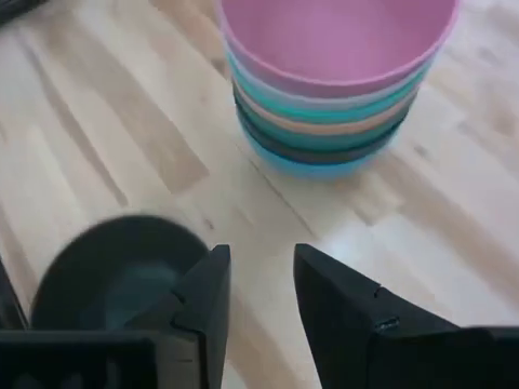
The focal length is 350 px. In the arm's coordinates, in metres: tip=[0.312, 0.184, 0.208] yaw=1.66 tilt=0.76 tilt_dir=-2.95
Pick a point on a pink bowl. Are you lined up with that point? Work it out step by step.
Pink bowl: pixel (285, 38)
Where the gripper would land, going straight down: (263, 312)
Offset right in the image ≈ 0.025 m
Offset up in the image ≈ 0.197 m
Image right, in the arm's axes = (cos(yaw), sin(yaw)) = (cos(1.66), sin(1.66)) = (-0.089, 0.996)
Image up, in the arm's axes = (-sin(yaw), cos(yaw)) = (-0.996, -0.089)
Move = offset right × image right + offset up × image up = 0.025 × (-0.089, 0.996) + 0.197 × (-0.996, -0.089) = (-0.198, 0.007) m
Goal = tip + move = (0.312, 0.184) + (-0.198, 0.007) = (0.114, 0.191) m
Length of the move = √((-0.198)² + 0.007²) = 0.198 m
Lined up (within 0.02 m)? 0.198 ≥ 0.02, so no
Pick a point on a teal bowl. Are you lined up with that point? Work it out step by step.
Teal bowl: pixel (303, 141)
Where the gripper would land, going straight down: (263, 312)
Offset right in the image ≈ 0.033 m
Offset up in the image ≈ 0.115 m
Image right, in the arm's axes = (cos(yaw), sin(yaw)) = (cos(1.66), sin(1.66)) = (-0.089, 0.996)
Image up, in the arm's axes = (-sin(yaw), cos(yaw)) = (-0.996, -0.089)
Move = offset right × image right + offset up × image up = 0.033 × (-0.089, 0.996) + 0.115 × (-0.996, -0.089) = (-0.117, 0.023) m
Goal = tip + move = (0.312, 0.184) + (-0.117, 0.023) = (0.195, 0.207) m
Length of the move = √((-0.117)² + 0.023²) = 0.119 m
Lined up (within 0.02 m)? 0.119 ≥ 0.02, so no
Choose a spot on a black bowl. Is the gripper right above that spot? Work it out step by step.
Black bowl: pixel (124, 263)
Where the gripper would land, going straight down: (263, 312)
Offset right in the image ≈ -0.124 m
Offset up in the image ≈ 0.041 m
Image right, in the arm's axes = (cos(yaw), sin(yaw)) = (cos(1.66), sin(1.66)) = (-0.089, 0.996)
Image up, in the arm's axes = (-sin(yaw), cos(yaw)) = (-0.996, -0.089)
Move = offset right × image right + offset up × image up = -0.124 × (-0.089, 0.996) + 0.041 × (-0.996, -0.089) = (-0.030, -0.127) m
Goal = tip + move = (0.312, 0.184) + (-0.030, -0.127) = (0.282, 0.057) m
Length of the move = √((-0.030)² + (-0.127)²) = 0.130 m
Lined up (within 0.02 m)? 0.130 ≥ 0.02, so no
